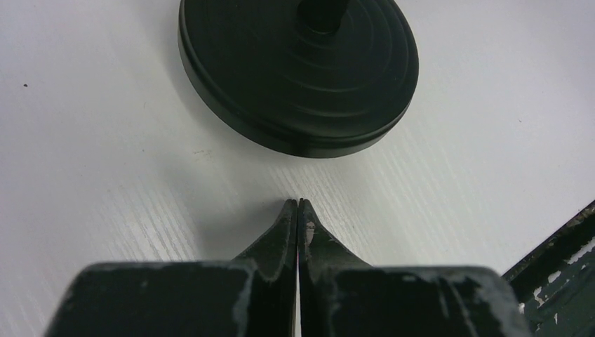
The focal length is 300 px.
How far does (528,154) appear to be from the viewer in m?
0.195

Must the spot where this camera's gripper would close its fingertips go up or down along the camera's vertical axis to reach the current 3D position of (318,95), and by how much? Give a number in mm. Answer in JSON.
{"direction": "up", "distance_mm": 51}

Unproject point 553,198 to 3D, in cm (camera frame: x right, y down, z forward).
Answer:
(16.5, 1.9, 19.7)

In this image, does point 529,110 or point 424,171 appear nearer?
point 424,171

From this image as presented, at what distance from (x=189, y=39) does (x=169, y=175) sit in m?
0.061

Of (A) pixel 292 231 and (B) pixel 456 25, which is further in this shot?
(B) pixel 456 25

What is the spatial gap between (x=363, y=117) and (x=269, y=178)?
5.4 centimetres

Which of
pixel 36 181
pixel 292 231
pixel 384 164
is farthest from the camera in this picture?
pixel 384 164

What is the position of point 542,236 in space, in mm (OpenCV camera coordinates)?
(153, 43, 192)

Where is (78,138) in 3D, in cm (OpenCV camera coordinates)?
(-9.9, -1.3, 13.2)

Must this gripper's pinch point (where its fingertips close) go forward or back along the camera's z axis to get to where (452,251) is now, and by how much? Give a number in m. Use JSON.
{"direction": "forward", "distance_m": 0.025}

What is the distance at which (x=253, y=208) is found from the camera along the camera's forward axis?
0.148 m

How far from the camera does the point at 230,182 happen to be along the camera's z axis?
5.77 inches

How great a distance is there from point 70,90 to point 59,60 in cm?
1.4

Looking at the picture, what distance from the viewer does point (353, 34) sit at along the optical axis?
0.473 ft

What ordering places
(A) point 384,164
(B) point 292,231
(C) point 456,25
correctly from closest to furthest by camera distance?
1. (B) point 292,231
2. (A) point 384,164
3. (C) point 456,25

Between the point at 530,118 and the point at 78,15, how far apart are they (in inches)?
10.33

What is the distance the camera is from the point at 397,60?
149 millimetres

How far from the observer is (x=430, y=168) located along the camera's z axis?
0.175 m

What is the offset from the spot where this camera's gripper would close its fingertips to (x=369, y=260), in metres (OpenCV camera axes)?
(0.038, 0.030, 0.012)

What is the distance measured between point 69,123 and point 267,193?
9.3 cm

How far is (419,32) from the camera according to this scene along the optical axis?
0.182m

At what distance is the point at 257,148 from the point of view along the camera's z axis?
15.1cm

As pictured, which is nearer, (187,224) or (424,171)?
(187,224)

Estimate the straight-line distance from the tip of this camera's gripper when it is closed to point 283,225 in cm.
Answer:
4.3

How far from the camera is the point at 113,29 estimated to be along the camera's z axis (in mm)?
139

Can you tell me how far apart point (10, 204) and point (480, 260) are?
236 mm
